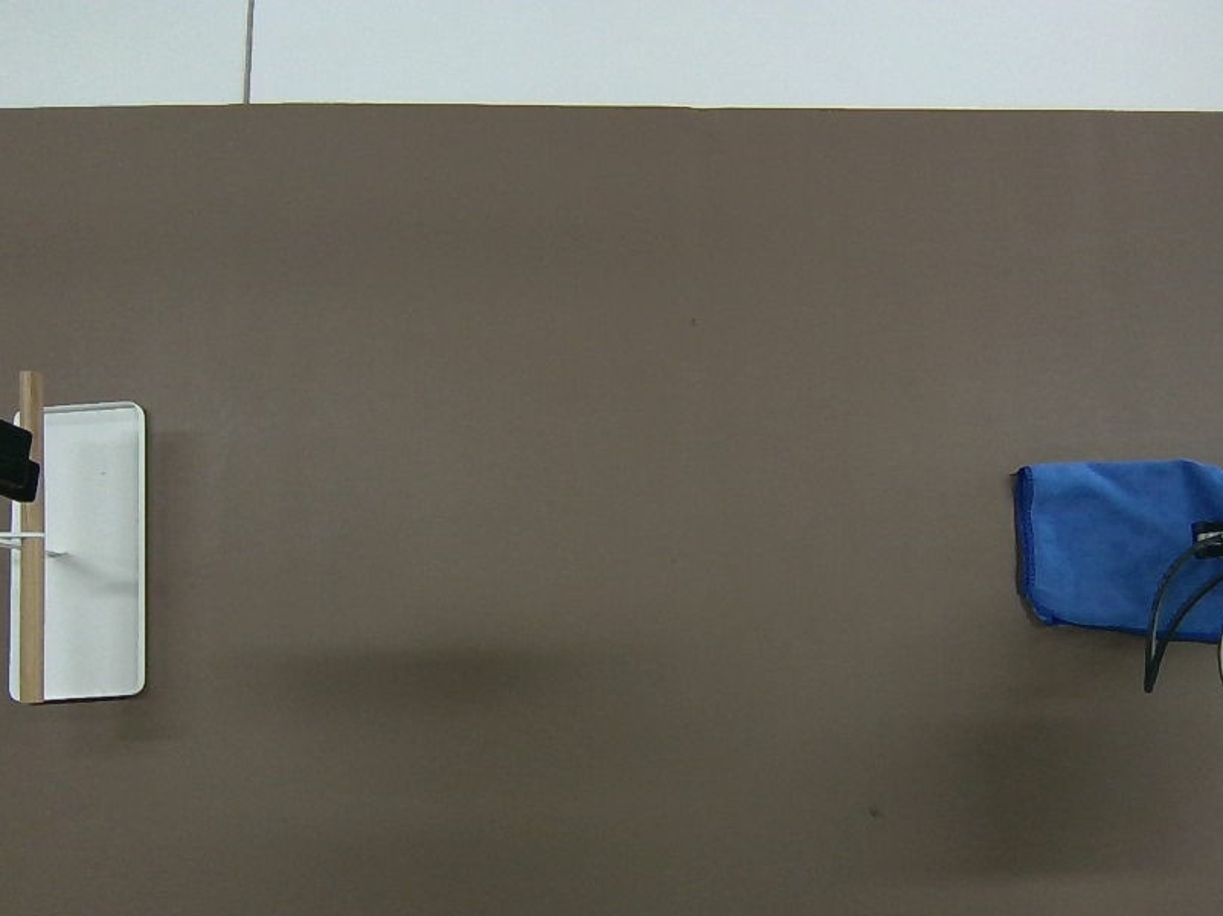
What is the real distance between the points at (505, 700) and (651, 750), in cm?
12.5
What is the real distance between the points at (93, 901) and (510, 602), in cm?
39.6
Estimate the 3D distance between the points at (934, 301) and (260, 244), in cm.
57.1
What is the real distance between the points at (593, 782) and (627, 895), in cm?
9.3
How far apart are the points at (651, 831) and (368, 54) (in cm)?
70.6
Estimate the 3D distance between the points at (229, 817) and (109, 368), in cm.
38.8
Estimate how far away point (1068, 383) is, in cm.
87.5
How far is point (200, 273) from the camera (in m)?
0.882
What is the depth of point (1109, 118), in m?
0.896
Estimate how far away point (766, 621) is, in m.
0.847
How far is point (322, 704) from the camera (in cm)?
84.5
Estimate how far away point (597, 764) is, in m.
0.839
